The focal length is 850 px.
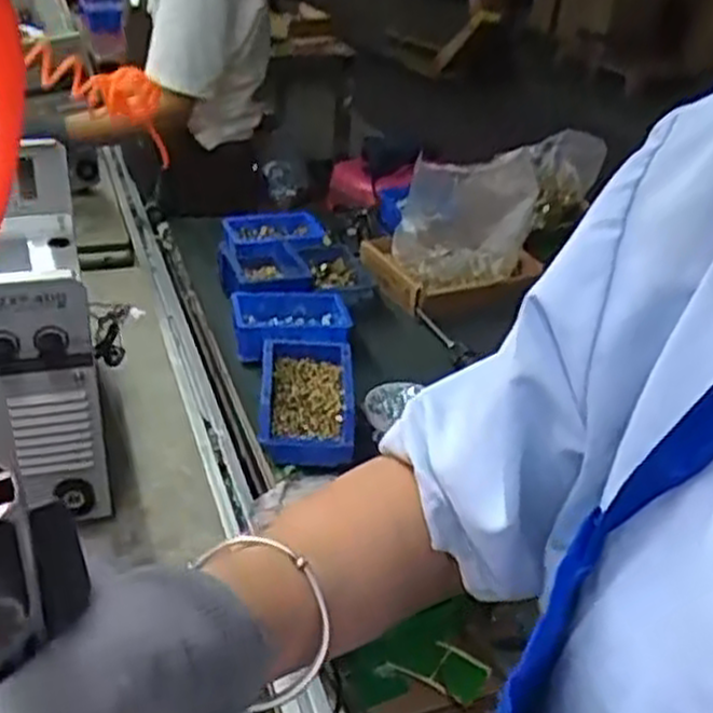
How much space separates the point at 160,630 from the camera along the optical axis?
22.2cm

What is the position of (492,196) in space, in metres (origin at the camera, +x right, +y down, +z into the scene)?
(0.200, -0.236, 1.295)

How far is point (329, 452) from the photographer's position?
2.929 feet

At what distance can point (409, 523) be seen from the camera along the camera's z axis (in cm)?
37.3

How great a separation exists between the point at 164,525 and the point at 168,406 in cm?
20.2

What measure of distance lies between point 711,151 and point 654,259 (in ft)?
0.117

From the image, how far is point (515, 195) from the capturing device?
1.277 m

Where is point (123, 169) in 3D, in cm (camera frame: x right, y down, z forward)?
(-45.0, -35.9, 164.3)

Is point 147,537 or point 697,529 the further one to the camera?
point 147,537

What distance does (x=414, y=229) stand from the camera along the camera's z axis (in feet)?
4.380

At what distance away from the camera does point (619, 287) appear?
0.924 ft

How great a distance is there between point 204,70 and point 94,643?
1452 millimetres

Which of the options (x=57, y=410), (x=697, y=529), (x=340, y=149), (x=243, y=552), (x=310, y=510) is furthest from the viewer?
(x=340, y=149)

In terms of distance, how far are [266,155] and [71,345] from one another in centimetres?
212.8

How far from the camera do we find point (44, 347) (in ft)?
2.318

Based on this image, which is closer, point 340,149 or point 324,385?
point 324,385

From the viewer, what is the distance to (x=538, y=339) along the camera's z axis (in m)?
0.304

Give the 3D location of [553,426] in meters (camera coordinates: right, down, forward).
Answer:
(0.072, 0.026, 0.315)

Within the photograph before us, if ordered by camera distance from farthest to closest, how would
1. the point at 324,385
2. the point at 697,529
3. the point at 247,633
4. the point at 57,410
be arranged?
the point at 324,385
the point at 57,410
the point at 247,633
the point at 697,529

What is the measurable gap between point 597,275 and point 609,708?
14.1 cm

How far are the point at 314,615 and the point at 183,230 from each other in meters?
1.193

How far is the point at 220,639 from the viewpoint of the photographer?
0.847 ft
